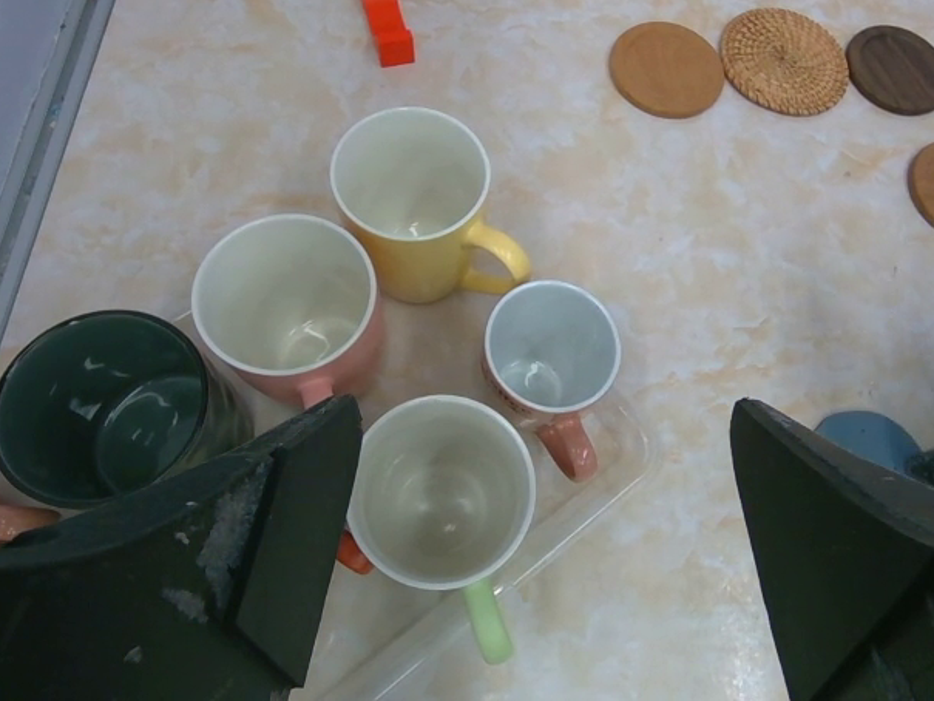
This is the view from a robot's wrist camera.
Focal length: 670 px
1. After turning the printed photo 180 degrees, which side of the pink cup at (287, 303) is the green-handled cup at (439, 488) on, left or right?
Left
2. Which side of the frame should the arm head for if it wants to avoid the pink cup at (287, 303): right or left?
Right
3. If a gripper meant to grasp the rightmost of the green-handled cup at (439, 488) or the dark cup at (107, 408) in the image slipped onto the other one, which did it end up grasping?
The dark cup
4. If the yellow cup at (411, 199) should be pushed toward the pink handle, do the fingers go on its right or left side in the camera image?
Left
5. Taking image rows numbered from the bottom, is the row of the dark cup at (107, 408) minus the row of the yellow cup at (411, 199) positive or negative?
Negative
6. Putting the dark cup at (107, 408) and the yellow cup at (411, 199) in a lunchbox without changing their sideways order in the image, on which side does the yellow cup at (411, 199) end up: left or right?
Right
